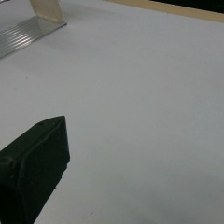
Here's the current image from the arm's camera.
Camera-to-point at (27, 179) range (cm)? A rough figure will do. Just the number.
Answer:
7
Let me know the depth of the point at (120, 27). Use cm. A rough figure will do. Just the number.
Answer:
37
whats closer to the camera the point at (106, 148) or the point at (100, 56)
Answer:
point at (106, 148)
